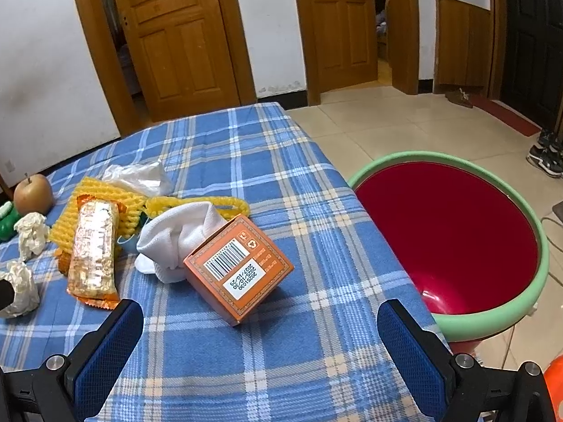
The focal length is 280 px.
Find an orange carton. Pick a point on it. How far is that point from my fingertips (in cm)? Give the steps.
Where the fingertips would meet: at (265, 298), depth ≈ 12.9 cm
Orange carton: at (236, 269), depth ≈ 14.3 cm
Forward = object depth - fingertip depth = 14.3 - 12.9 = 1.4 cm
Right of the fingertips ≈ -1.5 cm
Down from the fingertips ≈ -1.2 cm
Straight-line distance = √(forward² + right² + down²) = √(1.4² + (-1.5)² + (-1.2)²) = 2.4 cm
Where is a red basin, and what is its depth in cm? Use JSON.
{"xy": [453, 237], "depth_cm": 34.0}
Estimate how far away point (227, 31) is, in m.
1.51
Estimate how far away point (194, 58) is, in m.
1.74
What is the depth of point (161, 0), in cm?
141.6
